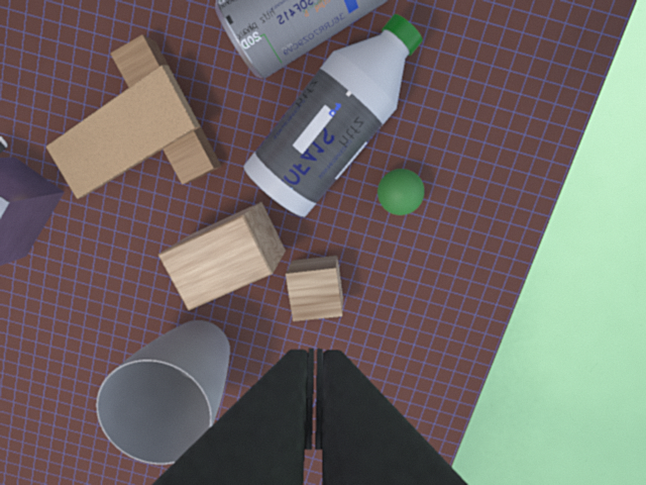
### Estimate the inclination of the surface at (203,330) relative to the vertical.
10 deg

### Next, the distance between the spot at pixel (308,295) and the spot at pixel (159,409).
0.172m

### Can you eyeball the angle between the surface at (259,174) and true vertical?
61 deg

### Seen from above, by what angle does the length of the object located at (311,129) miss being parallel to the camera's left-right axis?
50 deg

